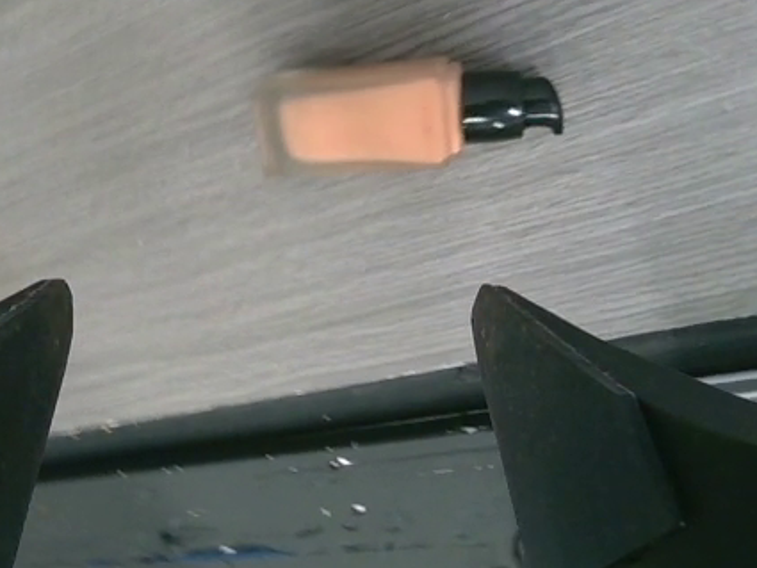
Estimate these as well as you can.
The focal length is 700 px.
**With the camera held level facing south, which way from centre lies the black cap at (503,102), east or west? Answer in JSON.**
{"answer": "west"}

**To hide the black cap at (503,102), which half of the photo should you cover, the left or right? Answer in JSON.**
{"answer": "right"}

